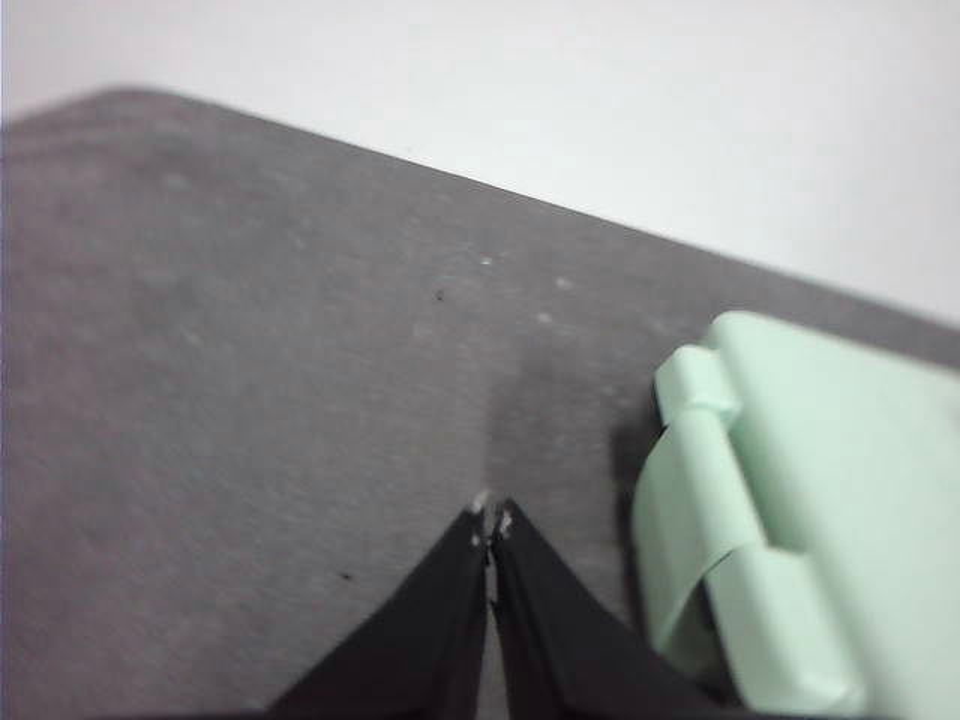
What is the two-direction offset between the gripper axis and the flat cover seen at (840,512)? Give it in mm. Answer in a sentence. It's 114 mm to the right and 53 mm down in the gripper's frame.
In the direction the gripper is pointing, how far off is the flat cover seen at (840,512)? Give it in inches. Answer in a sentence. Only counting the approach direction, the flat cover seen at (840,512) is forward of the fingertip plane by 3.0 in.
